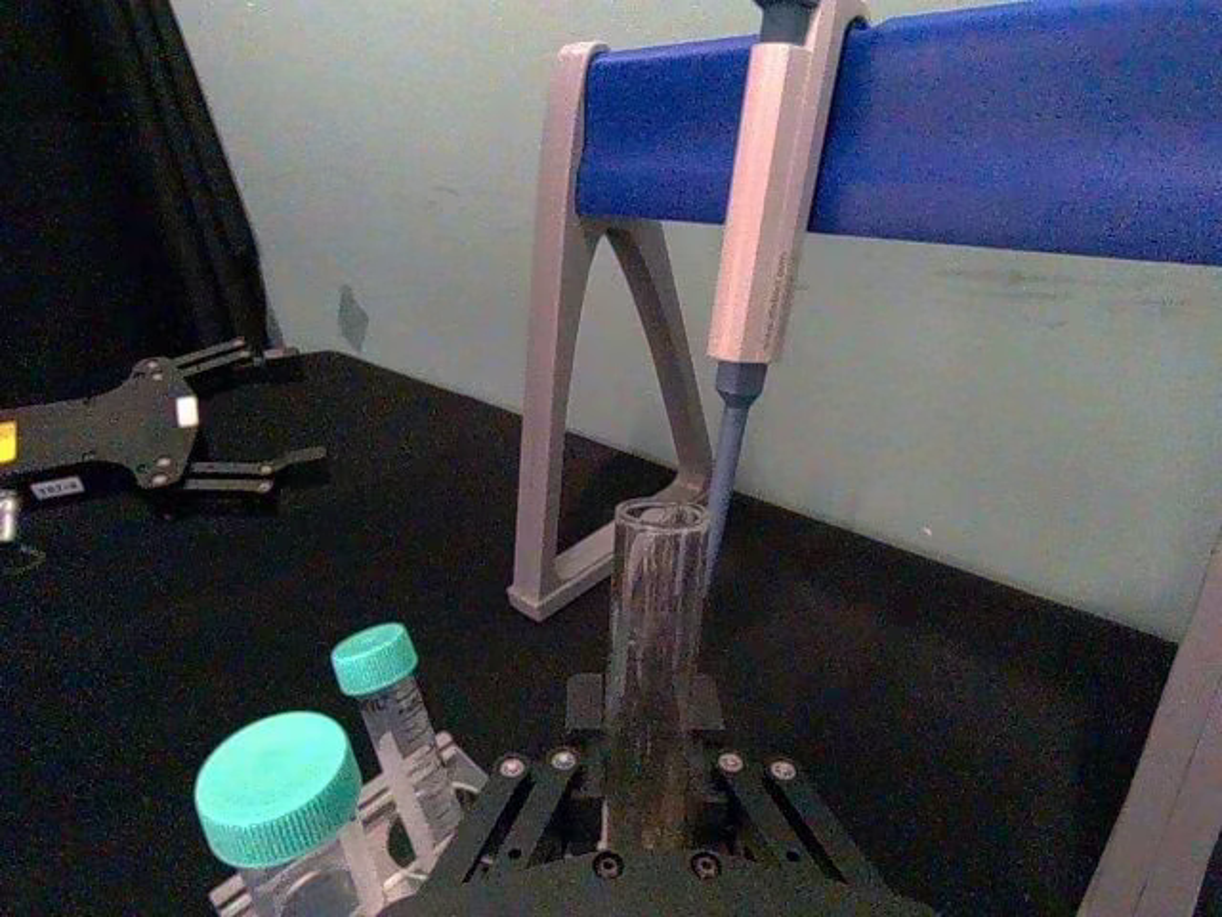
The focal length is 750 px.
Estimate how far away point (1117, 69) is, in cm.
19.8
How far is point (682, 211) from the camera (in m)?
0.31
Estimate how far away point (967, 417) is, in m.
0.39
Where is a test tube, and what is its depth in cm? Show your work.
Pixel: (659, 535)
Endpoints: (608, 672), (693, 677)
Size in pixels = sqrt((693 - 608)**2 + (677 - 672)**2) = 85 px
Actual size ~ 1.6 cm
Depth = focal length * actual size / size in pixels = 750 * 1.6 / 85 = 14.1 cm
